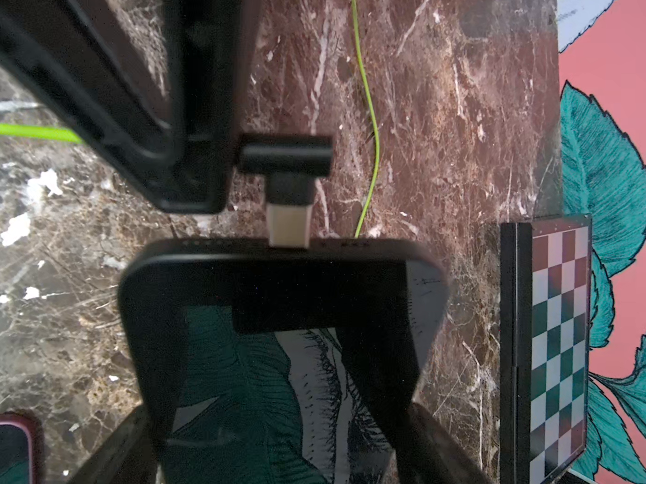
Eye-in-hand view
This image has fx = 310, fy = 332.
Measured in 3D, the distance from the spot at [613, 467] to the spot at [514, 53] is 55.2 cm.
Between the spot at [613, 467] and the spot at [275, 17], the one that lies farther from the camera is the spot at [613, 467].
The camera's distance to the spot at [586, 216] comes out to 41.9 cm.
The distance from the camera to the spot at [461, 68] exceeds that to the spot at [240, 316] by 25.1 cm.
